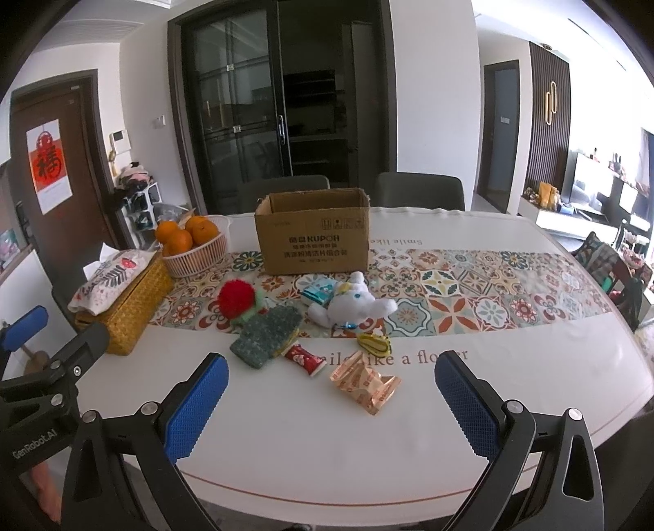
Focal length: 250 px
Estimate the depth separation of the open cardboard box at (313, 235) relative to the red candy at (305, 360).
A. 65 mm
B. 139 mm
B
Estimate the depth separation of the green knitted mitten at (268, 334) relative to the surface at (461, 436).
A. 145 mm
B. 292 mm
A
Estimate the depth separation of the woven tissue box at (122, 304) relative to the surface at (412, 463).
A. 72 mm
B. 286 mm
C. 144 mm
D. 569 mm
C
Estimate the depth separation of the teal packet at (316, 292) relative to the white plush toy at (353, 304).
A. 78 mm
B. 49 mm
A
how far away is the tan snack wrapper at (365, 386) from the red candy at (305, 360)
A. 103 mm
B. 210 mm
A
